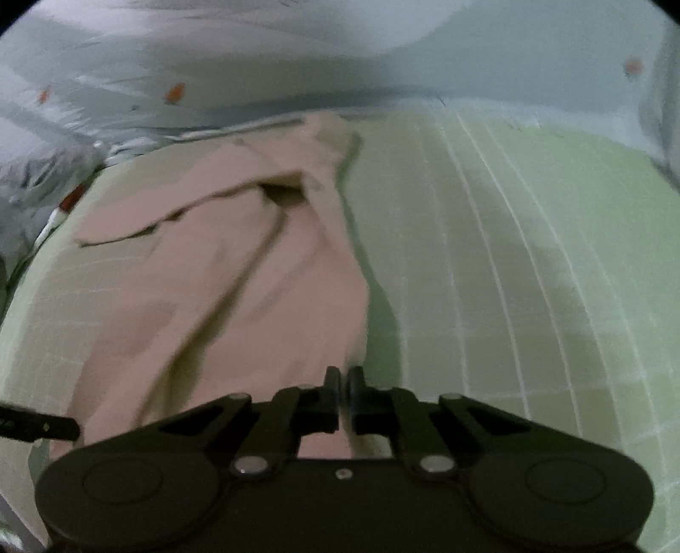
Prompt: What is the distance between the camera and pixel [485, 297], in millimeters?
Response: 212

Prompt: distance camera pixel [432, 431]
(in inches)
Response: 2.7

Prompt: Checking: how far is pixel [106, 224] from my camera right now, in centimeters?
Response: 36.8

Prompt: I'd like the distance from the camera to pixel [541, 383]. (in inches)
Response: 6.5

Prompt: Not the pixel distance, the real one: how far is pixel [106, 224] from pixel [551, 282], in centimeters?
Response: 55.5

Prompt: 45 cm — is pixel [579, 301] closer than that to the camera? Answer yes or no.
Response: Yes.

